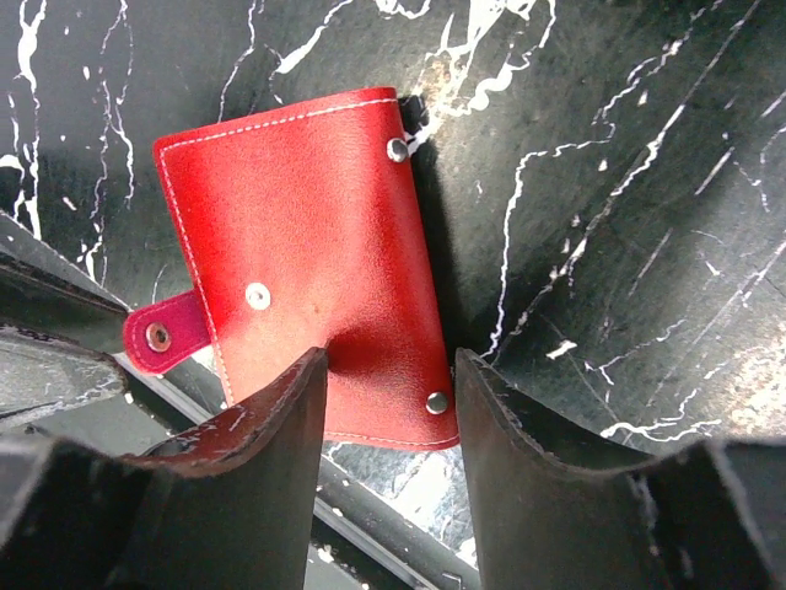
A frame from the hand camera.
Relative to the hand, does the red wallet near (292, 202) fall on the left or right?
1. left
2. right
1.
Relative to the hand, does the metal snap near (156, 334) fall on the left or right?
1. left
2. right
1.
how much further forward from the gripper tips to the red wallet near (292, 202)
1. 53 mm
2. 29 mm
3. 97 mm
2.
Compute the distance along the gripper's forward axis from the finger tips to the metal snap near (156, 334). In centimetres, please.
0.9 cm
